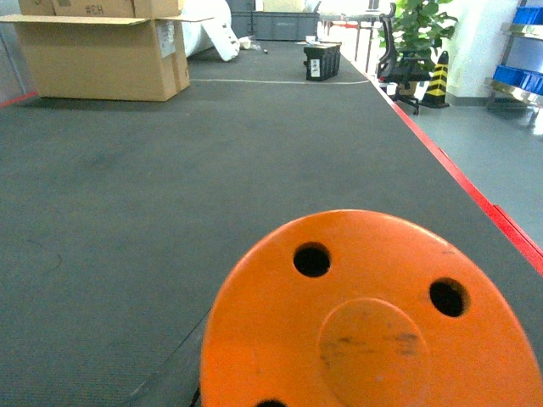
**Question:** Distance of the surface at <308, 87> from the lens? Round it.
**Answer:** 135 cm.

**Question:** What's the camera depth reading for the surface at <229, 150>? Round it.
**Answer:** 80 cm.

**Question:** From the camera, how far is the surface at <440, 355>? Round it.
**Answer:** 7 cm.

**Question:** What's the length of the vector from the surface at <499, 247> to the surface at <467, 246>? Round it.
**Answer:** 5 cm.

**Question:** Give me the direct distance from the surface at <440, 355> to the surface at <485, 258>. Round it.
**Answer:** 49 cm.

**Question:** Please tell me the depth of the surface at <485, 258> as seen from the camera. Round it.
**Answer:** 48 cm.

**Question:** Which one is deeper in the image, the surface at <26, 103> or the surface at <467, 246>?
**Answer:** The surface at <26, 103>.

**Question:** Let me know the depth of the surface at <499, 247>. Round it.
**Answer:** 50 cm.

